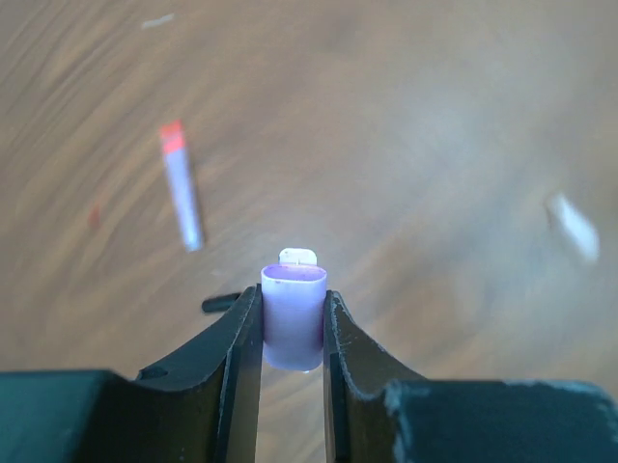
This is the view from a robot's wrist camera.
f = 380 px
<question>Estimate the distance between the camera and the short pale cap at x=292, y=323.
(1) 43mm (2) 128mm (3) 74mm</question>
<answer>2</answer>
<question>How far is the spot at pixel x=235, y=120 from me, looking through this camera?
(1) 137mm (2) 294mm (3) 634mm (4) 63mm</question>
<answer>2</answer>
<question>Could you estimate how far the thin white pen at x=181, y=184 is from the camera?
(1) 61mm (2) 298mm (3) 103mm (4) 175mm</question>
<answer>2</answer>
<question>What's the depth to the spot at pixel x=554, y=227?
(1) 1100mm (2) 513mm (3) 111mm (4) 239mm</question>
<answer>4</answer>
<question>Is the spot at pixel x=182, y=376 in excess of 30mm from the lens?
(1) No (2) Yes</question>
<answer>2</answer>
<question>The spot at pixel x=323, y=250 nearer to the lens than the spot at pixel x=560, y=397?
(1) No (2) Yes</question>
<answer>1</answer>
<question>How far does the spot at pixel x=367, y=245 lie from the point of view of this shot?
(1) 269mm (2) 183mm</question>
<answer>1</answer>
